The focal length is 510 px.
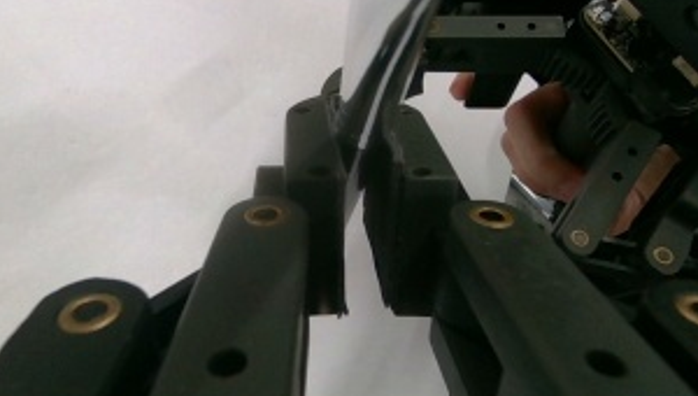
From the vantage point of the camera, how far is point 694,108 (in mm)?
163

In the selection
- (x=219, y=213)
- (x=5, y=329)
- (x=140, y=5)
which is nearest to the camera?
(x=5, y=329)

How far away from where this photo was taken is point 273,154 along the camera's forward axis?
25.0cm

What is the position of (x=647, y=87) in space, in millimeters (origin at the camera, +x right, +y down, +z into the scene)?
(95, -35, 165)

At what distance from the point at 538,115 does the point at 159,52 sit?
17.5 cm

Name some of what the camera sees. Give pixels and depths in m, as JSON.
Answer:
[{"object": "stick", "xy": [387, 85], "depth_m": 0.087}]

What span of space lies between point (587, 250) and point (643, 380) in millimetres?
106

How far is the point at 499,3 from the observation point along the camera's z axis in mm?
189

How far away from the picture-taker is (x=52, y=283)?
0.537 ft

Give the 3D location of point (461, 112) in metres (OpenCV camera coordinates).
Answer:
(0.084, -0.064, 0.385)

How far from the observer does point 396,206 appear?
0.294ft

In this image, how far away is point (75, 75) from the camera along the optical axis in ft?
0.667

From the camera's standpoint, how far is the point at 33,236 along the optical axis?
0.166m

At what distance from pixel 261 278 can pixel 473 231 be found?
0.033m

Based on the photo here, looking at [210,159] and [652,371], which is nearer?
[652,371]

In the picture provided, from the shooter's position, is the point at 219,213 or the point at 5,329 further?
the point at 219,213

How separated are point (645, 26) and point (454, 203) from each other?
13.4 centimetres

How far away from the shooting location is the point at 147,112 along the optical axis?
0.710 feet
